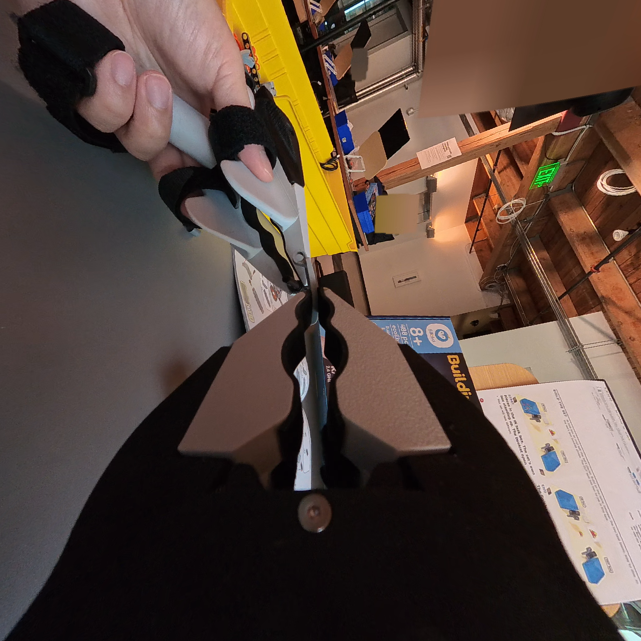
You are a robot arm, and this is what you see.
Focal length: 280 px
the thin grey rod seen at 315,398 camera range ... 0.408 meters.
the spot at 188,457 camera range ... 0.064 meters.
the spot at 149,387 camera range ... 0.165 meters.
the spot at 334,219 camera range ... 0.404 meters.
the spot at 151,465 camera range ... 0.062 meters.
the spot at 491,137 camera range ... 3.091 meters.
